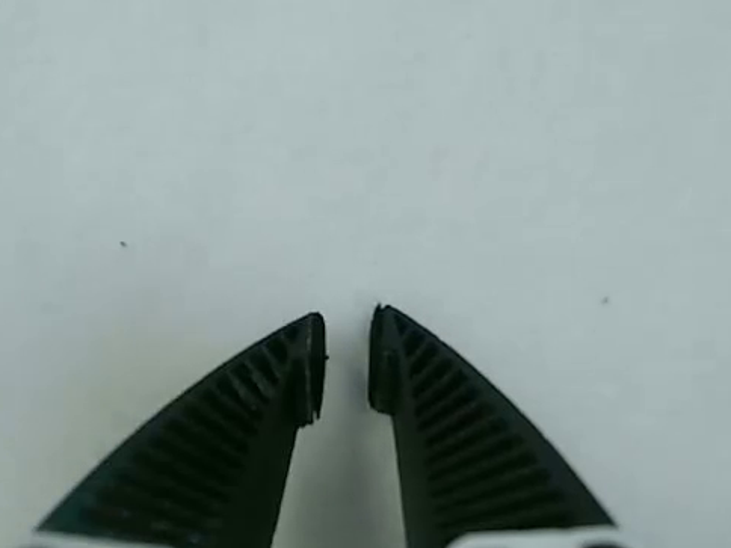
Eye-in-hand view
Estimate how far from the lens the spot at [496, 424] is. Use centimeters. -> 10.0 cm
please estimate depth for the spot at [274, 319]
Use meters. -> 0.170 m
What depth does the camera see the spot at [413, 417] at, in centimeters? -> 10.5 cm
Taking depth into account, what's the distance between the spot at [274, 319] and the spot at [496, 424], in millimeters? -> 82 mm
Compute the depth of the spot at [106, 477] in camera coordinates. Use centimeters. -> 9.3 cm
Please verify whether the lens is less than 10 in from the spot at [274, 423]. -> yes
